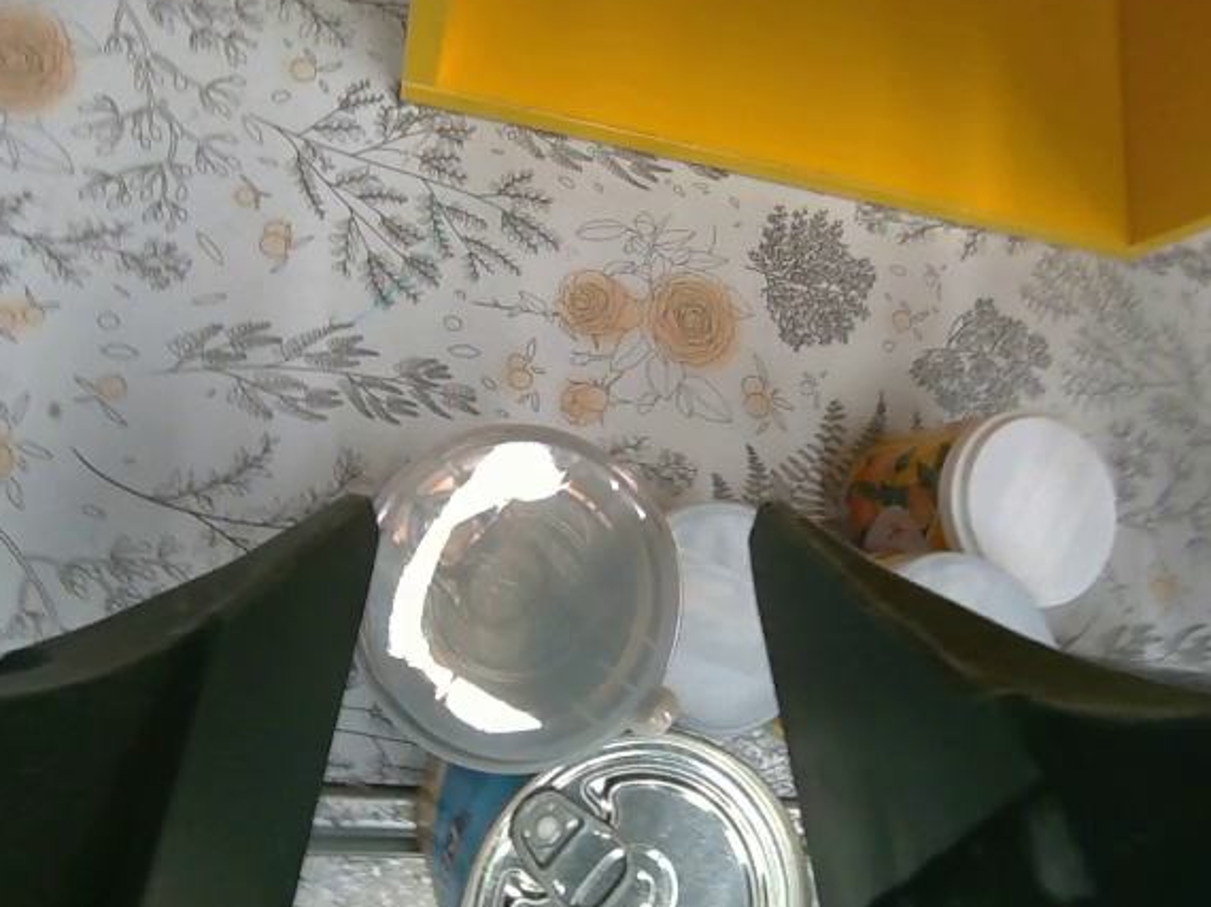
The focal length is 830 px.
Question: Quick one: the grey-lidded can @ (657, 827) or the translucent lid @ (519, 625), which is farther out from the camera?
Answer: Of the pair the translucent lid @ (519, 625) and the grey-lidded can @ (657, 827), the one farther out is the grey-lidded can.

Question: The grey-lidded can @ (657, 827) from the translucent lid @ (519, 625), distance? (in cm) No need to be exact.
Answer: The translucent lid @ (519, 625) lies at a distance from the grey-lidded can @ (657, 827) of about 7 centimetres.

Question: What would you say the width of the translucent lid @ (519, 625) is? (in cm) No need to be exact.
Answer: A grasp on the translucent lid @ (519, 625) requires a jaw opening of about 6 centimetres.

